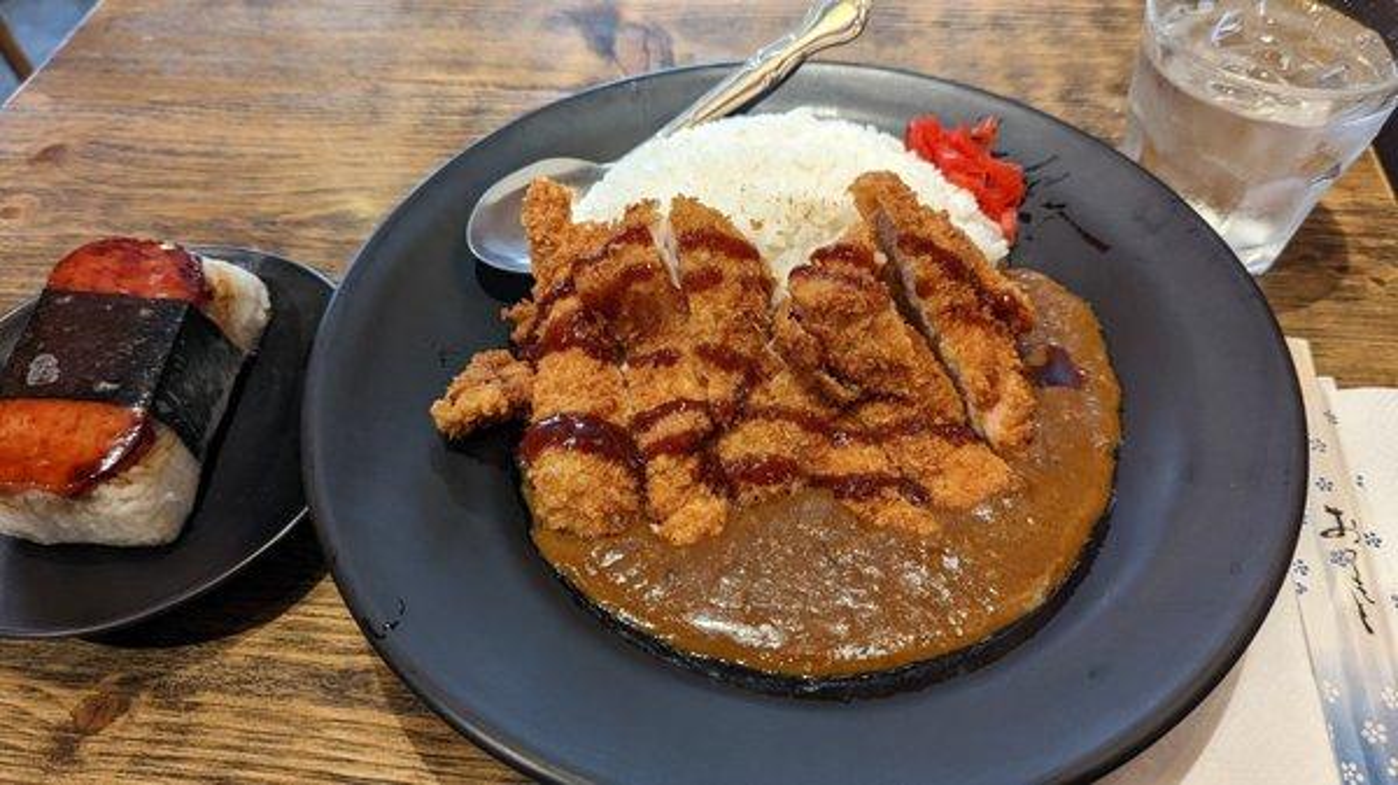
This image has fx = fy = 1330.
Prompt: Which is closest to the camera between the point at (3, 140) and the curry sauce pool located at (865, 569)? Reply in plain English.
Response: Measured from the camera, the closer of the point at (3, 140) and the curry sauce pool located at (865, 569) is the curry sauce pool located at (865, 569).

Prompt: What's the distance from my viewpoint to the white rice located at (781, 182)? Reply in plain English.
Response: The camera depth at the white rice located at (781, 182) is 45 centimeters.

Prompt: What's the camera depth reading for the breaded cutlet slice located at (574, 385)? Reply in plain English.
Response: The breaded cutlet slice located at (574, 385) appears at a camera distance of 39 centimeters.

Prompt: How far does the chicken katsu cutlet located at (749, 371) lie from the point of view of this shot? Reply in plain English.
Response: The depth of the chicken katsu cutlet located at (749, 371) is 40 centimeters.

Prompt: Determine whether the point at (744, 15) or the point at (380, 497) is closer to the camera. Reply in plain English.
Response: Of the point at (380, 497) and the point at (744, 15), the one nearer the lens is the point at (380, 497).

Prompt: From where this photo was taken, how far away is the point at (1133, 308)? Reply in plain English.
Response: In camera coordinates, the point at (1133, 308) has a depth of 40 centimeters.

